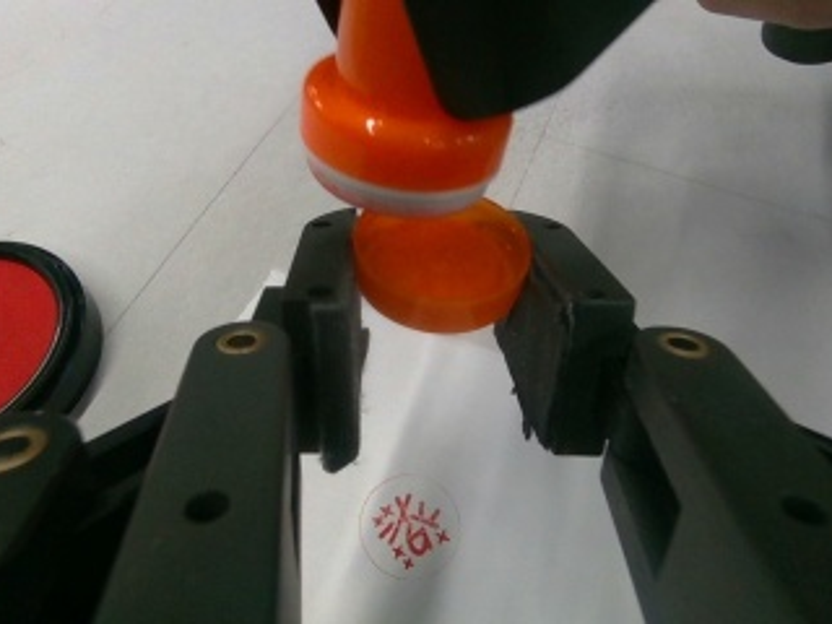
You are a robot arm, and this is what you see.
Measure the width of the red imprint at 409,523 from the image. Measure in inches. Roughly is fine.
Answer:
I'd put it at 1 inch.
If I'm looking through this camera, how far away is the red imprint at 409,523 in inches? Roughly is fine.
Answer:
It's about 5 inches away.
